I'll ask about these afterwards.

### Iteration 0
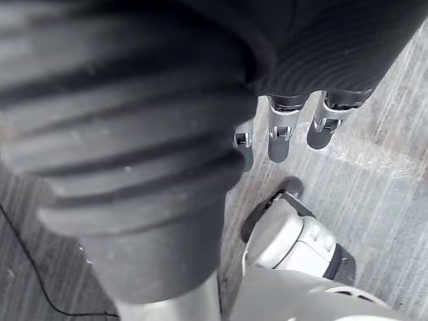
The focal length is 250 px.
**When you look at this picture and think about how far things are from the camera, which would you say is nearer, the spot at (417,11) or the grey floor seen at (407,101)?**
The spot at (417,11).

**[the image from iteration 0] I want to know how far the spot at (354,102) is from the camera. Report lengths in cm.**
13.7 centimeters.

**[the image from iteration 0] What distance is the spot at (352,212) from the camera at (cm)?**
56.7 centimeters.


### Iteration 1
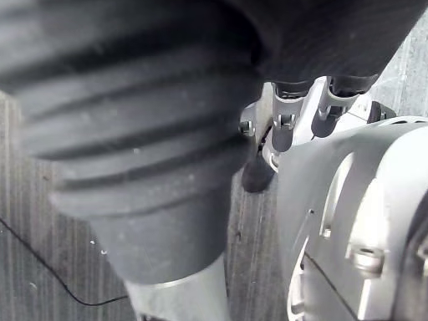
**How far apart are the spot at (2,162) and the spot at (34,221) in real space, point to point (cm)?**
18.0 centimeters.

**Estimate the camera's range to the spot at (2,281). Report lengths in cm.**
73.6 centimeters.

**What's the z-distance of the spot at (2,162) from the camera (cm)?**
68.9 centimeters.


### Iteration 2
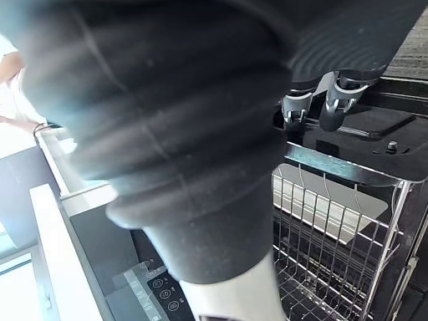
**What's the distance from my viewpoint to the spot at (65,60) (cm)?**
4.8 centimeters.

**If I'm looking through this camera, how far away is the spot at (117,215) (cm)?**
6.4 centimeters.

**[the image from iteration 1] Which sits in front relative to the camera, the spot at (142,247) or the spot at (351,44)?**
The spot at (142,247).


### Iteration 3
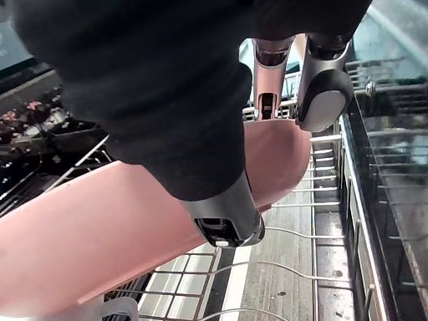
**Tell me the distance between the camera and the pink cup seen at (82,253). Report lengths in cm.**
9.0 centimeters.

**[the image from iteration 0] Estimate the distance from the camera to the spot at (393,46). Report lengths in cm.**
9.2 centimeters.

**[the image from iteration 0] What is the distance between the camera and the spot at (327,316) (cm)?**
11.2 centimeters.

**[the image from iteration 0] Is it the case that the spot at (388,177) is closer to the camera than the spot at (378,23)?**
No.

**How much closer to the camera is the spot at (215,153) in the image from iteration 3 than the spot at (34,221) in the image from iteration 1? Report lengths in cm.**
63.3 centimeters.

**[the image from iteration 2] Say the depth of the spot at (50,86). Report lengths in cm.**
5.0 centimeters.

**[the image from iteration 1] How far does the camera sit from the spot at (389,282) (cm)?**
8.9 centimeters.

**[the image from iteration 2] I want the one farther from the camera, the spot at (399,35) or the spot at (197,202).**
The spot at (399,35).

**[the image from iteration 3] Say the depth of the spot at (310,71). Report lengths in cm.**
10.8 centimeters.

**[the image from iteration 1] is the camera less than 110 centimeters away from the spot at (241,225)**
Yes.

